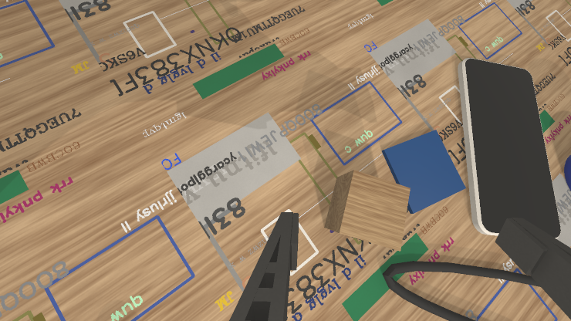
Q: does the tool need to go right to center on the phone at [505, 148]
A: yes
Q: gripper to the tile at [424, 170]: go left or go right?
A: right
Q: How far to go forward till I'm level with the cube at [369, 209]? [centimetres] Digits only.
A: 3.5
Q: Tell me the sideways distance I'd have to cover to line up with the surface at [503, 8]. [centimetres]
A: 17.5 to the right
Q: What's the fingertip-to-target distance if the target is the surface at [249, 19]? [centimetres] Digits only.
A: 19.2
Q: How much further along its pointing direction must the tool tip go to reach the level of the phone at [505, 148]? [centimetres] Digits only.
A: 10.4
